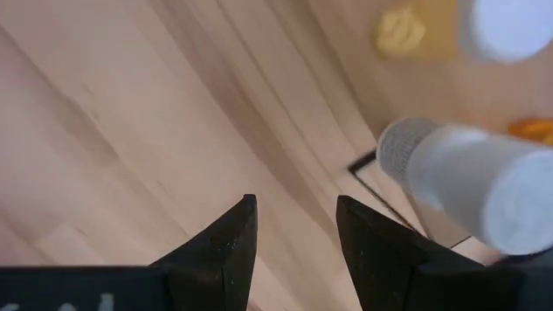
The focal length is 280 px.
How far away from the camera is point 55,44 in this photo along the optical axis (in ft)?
0.80

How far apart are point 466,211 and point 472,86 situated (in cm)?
7.8

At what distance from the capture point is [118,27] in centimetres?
24.5

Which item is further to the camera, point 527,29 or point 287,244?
point 287,244

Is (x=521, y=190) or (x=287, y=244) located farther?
(x=287, y=244)

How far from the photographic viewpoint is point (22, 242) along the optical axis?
292 millimetres

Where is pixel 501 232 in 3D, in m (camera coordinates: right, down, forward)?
(0.068, 0.023, 0.086)

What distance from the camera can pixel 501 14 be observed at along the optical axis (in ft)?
0.24

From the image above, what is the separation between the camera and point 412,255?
0.06 meters

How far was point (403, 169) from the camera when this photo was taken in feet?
0.40

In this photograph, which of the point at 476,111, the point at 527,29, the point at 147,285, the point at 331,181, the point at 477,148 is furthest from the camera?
the point at 331,181

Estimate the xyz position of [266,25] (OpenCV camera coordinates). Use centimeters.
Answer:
(-0.9, -11.8, 25.7)

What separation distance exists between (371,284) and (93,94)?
11.04 inches

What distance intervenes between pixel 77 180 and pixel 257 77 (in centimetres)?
20.6

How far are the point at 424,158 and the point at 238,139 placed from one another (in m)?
0.20

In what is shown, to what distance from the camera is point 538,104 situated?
0.482 ft

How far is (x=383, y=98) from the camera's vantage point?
0.444 ft

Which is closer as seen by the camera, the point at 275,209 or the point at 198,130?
the point at 198,130

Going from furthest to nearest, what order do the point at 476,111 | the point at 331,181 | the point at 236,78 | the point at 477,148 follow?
the point at 331,181 → the point at 236,78 → the point at 476,111 → the point at 477,148

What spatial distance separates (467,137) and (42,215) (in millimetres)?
365

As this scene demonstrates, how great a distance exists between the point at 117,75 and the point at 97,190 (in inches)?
4.65

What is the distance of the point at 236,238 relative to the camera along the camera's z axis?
0.231ft

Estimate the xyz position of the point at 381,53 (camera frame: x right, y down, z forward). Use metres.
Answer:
(0.048, -0.046, 0.129)
